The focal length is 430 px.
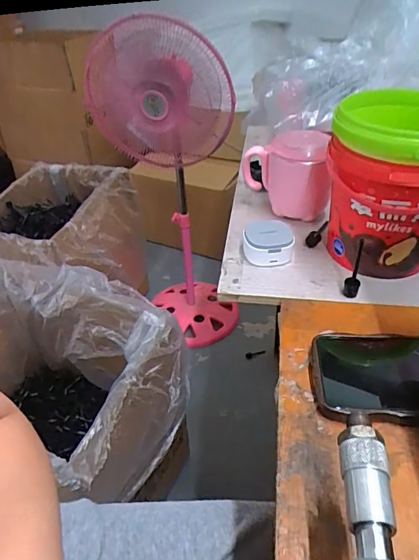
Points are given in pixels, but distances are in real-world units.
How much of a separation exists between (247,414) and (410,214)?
0.856m

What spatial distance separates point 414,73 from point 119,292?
2.180ft

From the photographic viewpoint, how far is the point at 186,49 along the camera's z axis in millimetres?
940

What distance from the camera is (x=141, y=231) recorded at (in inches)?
53.94

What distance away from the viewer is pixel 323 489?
0.281 meters

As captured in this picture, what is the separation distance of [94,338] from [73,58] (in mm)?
1219

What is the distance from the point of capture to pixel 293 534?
0.857ft

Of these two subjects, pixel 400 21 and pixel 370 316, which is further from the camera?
pixel 400 21

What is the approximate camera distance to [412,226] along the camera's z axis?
0.403 meters

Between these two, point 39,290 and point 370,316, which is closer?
point 370,316

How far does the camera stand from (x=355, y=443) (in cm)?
22.6

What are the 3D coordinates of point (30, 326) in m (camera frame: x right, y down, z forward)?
(-0.390, 0.102, 0.948)

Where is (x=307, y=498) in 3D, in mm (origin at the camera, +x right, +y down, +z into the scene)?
(62, 138, 276)

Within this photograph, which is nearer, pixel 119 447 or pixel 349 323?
pixel 349 323

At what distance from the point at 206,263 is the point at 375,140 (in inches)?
53.61

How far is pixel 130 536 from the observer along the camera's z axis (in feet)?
1.301

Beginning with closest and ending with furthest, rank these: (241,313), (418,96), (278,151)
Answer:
(418,96) < (278,151) < (241,313)

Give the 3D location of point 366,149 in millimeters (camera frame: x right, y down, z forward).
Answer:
(137, -113, 378)

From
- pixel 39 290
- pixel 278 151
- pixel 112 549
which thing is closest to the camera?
pixel 112 549

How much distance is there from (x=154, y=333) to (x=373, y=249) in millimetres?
425

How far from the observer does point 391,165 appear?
0.367 metres

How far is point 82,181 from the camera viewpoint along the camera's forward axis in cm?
136.7

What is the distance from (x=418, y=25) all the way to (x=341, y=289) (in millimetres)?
393
